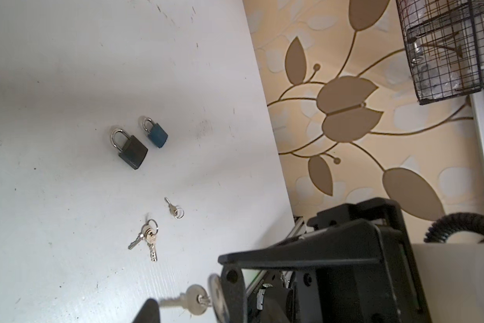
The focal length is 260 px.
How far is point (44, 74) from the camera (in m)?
0.274
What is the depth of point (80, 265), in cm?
27.3
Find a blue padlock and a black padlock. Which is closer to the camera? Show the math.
Blue padlock: pixel (157, 134), depth ~ 36.9 cm
Black padlock: pixel (132, 151), depth ~ 33.2 cm
Compare the depths: 33.2 < 36.9
Closer: black padlock
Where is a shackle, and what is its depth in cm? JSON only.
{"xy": [225, 318], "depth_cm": 11.4}
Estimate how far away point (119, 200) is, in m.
0.318
